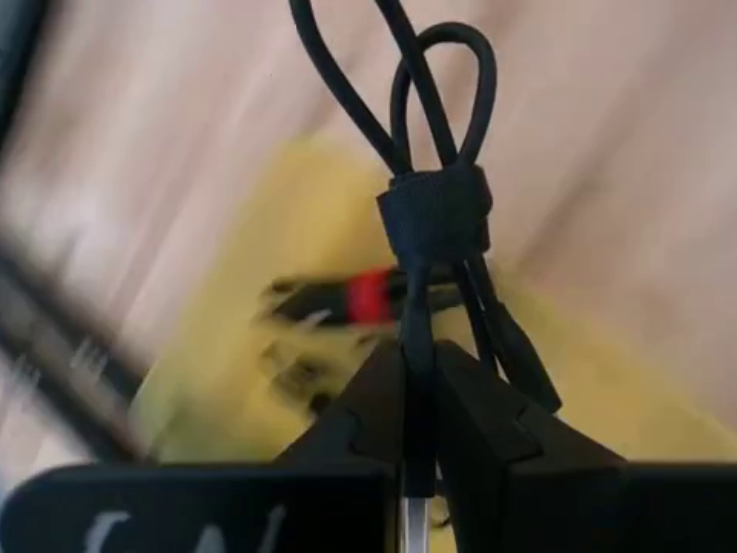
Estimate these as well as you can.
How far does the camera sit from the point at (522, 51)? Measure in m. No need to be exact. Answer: about 0.25 m
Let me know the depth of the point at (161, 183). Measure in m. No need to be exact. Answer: about 0.34 m
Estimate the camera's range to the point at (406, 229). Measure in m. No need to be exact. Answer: about 0.10 m
